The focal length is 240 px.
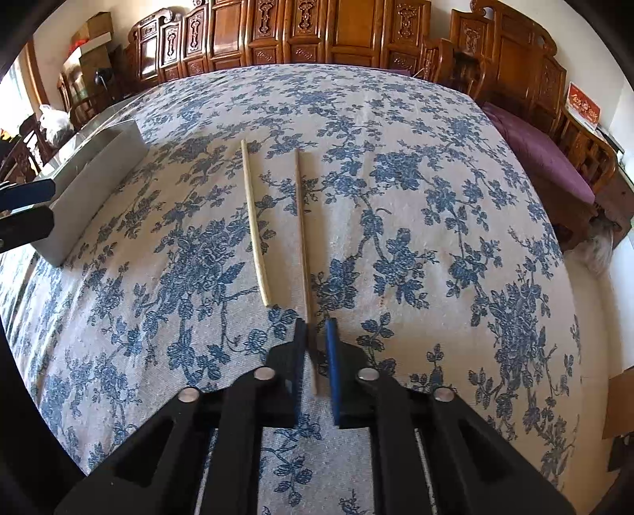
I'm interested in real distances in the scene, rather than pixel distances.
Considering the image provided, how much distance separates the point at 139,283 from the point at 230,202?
3.84 inches

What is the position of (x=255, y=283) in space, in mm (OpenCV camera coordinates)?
(-37, 10, 147)

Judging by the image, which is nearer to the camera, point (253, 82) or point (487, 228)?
point (487, 228)

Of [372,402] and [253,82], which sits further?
[253,82]

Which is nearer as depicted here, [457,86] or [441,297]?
[441,297]

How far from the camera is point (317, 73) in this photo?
0.405 metres

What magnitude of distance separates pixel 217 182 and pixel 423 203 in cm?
18.1

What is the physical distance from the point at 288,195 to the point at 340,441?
172 mm

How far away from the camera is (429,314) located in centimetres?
13.4

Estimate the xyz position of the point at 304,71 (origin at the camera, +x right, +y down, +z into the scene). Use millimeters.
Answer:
(-24, -443, 421)

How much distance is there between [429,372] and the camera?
11.6 cm

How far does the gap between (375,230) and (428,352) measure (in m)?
0.090

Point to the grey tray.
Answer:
(91, 190)

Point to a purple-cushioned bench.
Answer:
[547,155]

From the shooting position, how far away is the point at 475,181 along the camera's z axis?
20.5 cm

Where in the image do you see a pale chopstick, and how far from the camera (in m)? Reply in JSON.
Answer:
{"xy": [254, 222], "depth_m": 0.167}

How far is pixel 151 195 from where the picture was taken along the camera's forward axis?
0.649ft

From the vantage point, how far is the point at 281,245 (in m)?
0.162

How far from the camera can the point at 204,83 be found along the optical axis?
431mm

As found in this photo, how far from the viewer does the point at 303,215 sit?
17.5 centimetres

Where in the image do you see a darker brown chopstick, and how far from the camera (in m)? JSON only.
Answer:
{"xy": [301, 222], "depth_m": 0.172}
